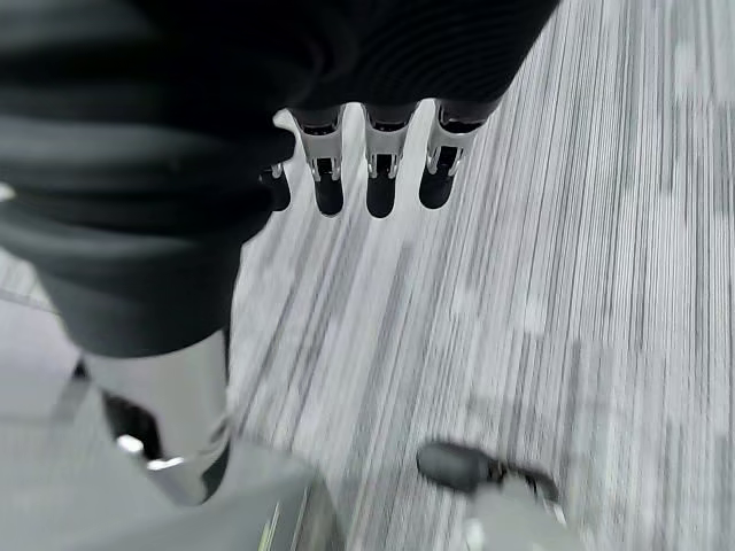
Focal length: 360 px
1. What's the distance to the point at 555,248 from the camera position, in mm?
roughly 624 mm
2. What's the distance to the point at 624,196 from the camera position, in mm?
roughly 624 mm
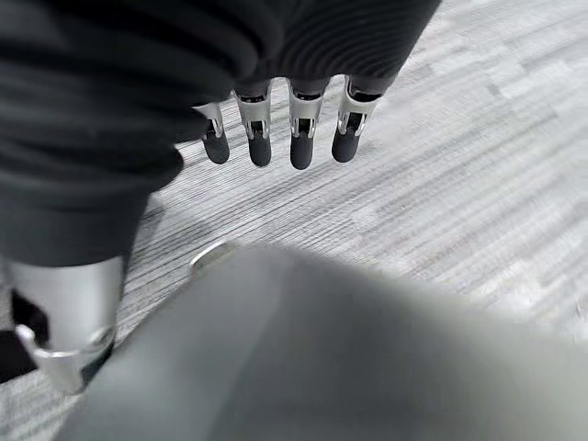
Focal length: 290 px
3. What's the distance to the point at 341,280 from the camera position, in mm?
roughly 104 mm
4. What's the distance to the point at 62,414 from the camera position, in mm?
roughly 375 mm
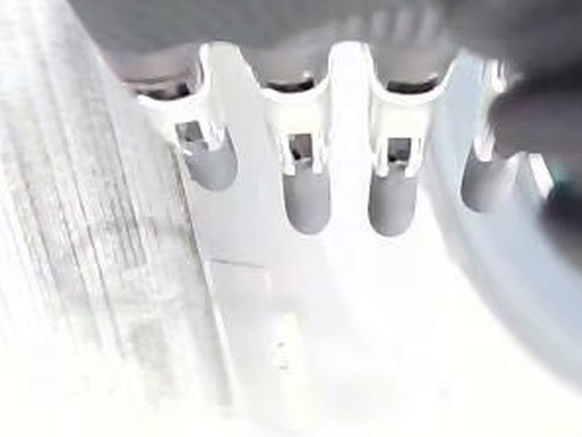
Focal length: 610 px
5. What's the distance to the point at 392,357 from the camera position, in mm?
roughly 307 mm
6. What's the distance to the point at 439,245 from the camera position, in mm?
roughly 284 mm
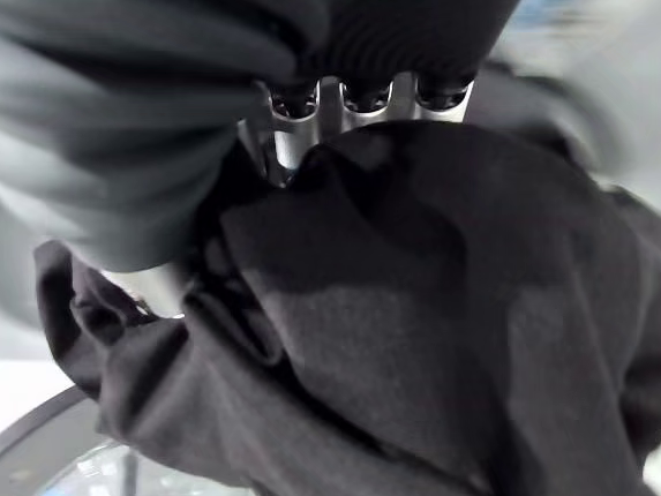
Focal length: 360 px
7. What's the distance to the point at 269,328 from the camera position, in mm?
roughly 80 mm
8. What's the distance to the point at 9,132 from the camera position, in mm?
roughly 53 mm
